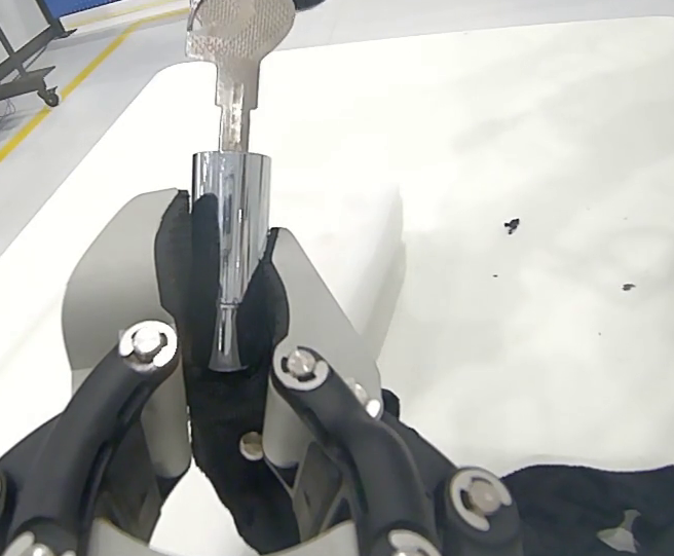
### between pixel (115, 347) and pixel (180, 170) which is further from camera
Pixel (180, 170).

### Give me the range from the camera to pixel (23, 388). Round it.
26 centimetres.

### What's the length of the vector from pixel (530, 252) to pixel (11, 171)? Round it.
212 centimetres.

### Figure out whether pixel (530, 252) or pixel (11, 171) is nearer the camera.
Pixel (530, 252).

